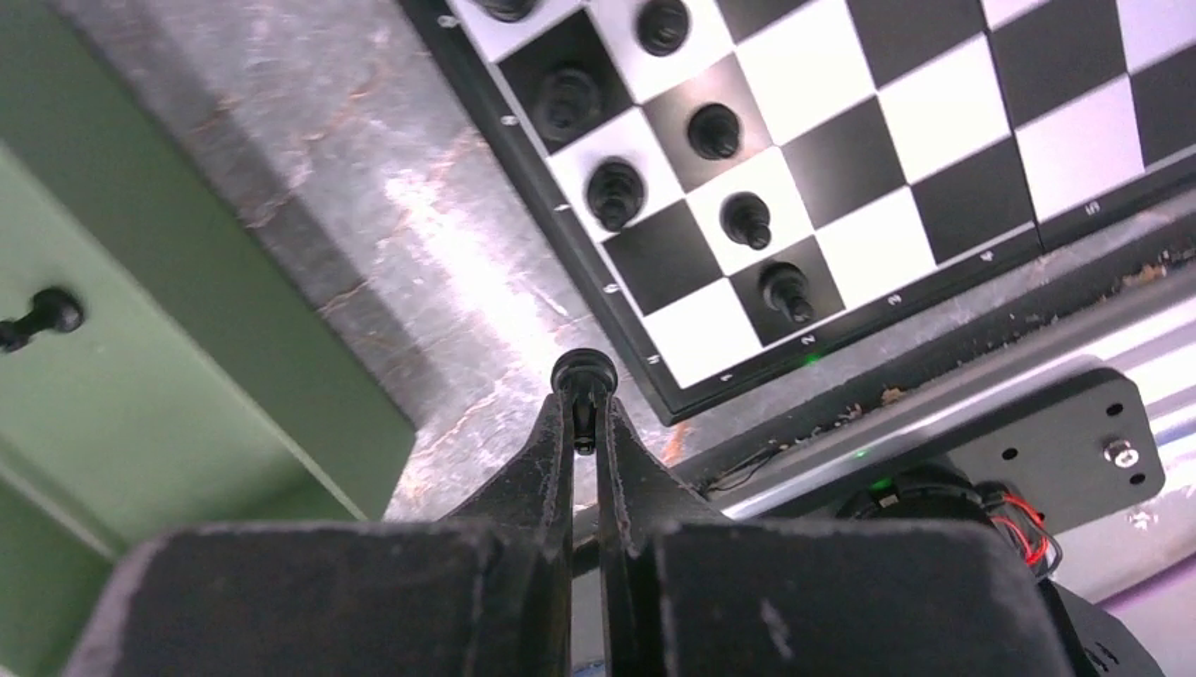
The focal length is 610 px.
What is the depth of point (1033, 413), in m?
0.24
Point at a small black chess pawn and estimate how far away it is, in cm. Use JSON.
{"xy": [617, 184], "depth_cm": 19.1}
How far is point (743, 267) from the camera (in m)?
0.20
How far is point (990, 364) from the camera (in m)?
0.25
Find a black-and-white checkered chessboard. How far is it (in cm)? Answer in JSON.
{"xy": [961, 123], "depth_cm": 18.2}
